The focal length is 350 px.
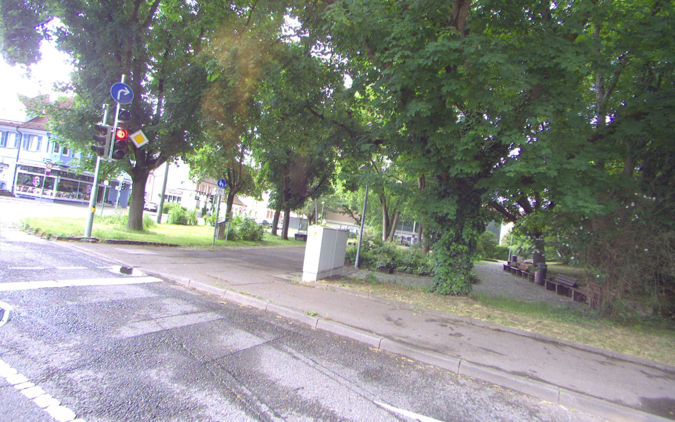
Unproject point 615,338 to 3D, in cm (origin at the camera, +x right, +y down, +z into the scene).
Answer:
(506, 207, 636)

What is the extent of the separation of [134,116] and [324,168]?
1304 centimetres

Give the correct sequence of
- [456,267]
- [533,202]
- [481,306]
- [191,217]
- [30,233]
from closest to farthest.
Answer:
1. [481,306]
2. [456,267]
3. [30,233]
4. [533,202]
5. [191,217]

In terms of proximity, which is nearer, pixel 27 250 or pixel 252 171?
pixel 27 250

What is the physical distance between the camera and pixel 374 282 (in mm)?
9096

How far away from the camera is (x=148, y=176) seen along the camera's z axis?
51.2 ft

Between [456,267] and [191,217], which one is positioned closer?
[456,267]

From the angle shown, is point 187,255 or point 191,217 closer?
point 187,255

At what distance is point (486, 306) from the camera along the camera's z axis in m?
7.95

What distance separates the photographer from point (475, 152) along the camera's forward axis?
6.17 m

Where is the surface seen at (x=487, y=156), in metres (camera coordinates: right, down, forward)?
(3.53, -1.45, 8.23)

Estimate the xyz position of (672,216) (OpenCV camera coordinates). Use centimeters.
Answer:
(674, -7, 701)

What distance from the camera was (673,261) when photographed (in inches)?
245

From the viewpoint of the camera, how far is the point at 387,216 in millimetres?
42380

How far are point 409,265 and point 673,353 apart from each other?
10077 mm

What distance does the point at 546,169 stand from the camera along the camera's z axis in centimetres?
574

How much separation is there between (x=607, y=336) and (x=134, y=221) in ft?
55.4

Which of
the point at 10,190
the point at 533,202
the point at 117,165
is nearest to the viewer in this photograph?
the point at 117,165

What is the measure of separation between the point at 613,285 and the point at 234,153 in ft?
38.1

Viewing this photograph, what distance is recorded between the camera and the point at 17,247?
26.8 ft

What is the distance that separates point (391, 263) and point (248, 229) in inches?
403

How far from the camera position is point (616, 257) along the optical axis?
7333 mm

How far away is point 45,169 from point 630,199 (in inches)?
1873
